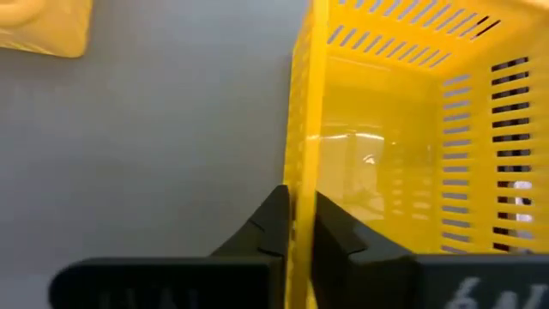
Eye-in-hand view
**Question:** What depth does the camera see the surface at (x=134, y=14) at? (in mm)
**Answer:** 132 mm

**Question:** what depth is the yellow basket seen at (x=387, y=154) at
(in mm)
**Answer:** 158 mm

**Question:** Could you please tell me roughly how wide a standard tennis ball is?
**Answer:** About 6.7 centimetres

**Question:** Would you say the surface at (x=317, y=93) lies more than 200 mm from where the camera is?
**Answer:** no

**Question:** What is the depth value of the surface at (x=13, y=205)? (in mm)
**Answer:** 116 mm

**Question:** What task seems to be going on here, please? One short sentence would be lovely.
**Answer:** The gripper seems to be grasping the rim of a yellow basket, perhaps to move it.

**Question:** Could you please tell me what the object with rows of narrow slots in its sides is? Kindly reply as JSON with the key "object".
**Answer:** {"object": "plastic basket"}

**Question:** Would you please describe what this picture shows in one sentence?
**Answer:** A black gripper has its fingers on either side of the wall of a slotted yellow plastic basket on a grey surface, with part of another yellow object in the top left corner.

